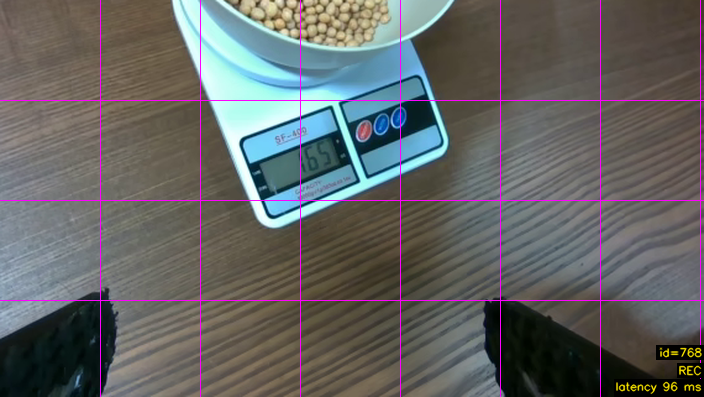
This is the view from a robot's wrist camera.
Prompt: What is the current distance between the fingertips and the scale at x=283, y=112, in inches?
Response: 7.2 inches

